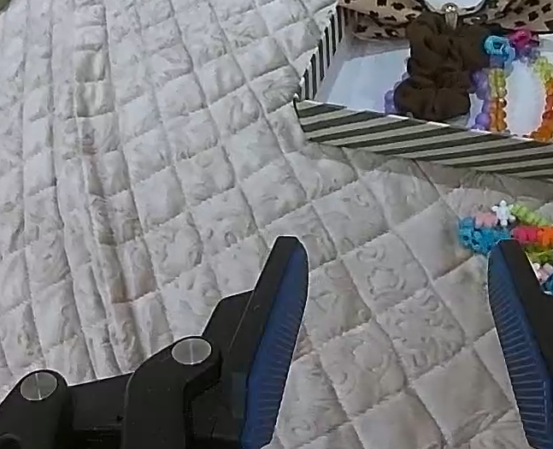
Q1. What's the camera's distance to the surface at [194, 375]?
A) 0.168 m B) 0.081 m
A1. B)

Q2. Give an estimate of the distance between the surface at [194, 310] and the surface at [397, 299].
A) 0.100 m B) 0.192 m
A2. A)

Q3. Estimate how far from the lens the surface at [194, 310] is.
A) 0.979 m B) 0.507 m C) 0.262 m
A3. C)

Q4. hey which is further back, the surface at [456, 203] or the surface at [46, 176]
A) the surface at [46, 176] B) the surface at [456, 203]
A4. A)

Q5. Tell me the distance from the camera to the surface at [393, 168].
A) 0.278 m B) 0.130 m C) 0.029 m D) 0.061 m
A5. A)

